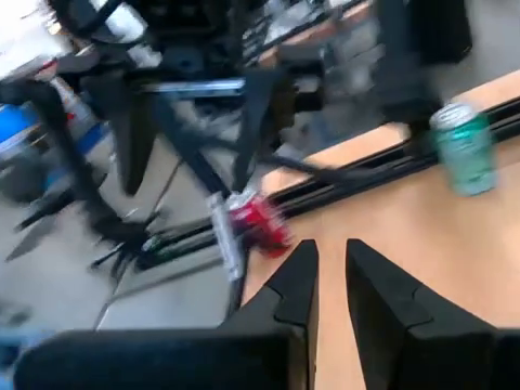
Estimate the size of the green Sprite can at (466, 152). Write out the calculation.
Physical size ~ 12.9 cm
Edge pixels: (453, 103), (478, 193)
Size in the image = sqrt((478 - 453)**2 + (193 - 103)**2) = 93 px
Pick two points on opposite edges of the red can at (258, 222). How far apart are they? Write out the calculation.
Physical size ~ 6.3 cm
Edge pixels: (247, 233), (274, 208)
Size in the image = sqrt((274 - 247)**2 + (233 - 208)**2) = 37 px
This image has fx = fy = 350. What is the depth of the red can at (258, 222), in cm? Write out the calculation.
Distance = focal length * physical size / size in the image = 350 * 6.3 / 37 = 59.6 cm
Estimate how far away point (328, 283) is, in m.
0.505
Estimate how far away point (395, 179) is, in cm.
60.6
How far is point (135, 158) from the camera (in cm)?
22.9
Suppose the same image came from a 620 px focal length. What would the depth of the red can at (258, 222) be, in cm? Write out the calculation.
Distance = focal length * physical size / size in the image = 620 * 6.3 / 37 = 105.6 cm
